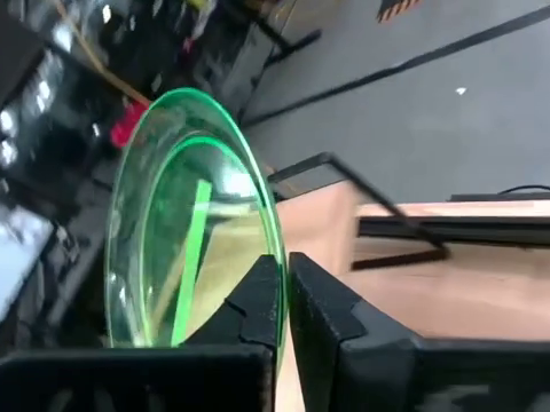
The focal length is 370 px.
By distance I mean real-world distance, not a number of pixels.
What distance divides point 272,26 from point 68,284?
3.026 meters

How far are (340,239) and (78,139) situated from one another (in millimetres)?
3138

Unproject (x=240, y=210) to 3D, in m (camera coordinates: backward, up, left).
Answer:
(-0.137, -0.002, 0.013)

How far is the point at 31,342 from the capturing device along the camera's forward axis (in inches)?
33.76

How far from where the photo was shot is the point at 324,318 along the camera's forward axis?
0.068 metres

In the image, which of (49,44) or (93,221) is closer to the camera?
(93,221)

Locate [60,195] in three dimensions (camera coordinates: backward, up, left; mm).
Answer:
(-2782, 85, 1682)

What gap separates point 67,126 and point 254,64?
1814 millimetres

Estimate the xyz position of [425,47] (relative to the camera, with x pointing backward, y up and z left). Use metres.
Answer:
(-1.979, 0.823, -0.777)

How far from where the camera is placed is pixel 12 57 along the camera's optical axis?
2.579 m

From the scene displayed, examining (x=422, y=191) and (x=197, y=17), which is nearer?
(x=422, y=191)

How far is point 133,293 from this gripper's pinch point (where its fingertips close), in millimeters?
100

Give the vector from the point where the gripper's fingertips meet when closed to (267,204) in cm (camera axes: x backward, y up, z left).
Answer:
(-1.0, 1.9, 0.5)

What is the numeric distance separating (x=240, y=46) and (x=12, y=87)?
6.649 feet

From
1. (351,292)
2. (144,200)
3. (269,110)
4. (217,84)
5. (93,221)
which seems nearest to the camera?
(351,292)

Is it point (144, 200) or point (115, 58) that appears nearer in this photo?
point (144, 200)

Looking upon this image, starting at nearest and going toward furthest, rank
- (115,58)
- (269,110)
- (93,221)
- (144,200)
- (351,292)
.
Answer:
1. (351,292)
2. (144,200)
3. (93,221)
4. (115,58)
5. (269,110)

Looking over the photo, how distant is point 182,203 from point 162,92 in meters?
2.298

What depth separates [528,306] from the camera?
0.986ft

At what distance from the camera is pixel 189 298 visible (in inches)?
6.00

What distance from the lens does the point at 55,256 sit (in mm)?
1074

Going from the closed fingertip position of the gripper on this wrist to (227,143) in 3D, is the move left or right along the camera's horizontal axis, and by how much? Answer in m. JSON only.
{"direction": "left", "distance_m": 0.021}

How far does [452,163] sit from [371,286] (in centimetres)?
126.5

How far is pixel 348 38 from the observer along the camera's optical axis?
2.644 metres

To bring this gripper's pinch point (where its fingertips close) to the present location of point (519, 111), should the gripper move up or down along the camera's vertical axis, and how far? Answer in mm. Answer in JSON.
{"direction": "up", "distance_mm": 361}

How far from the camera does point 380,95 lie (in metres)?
2.065

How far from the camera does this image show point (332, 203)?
0.970 feet
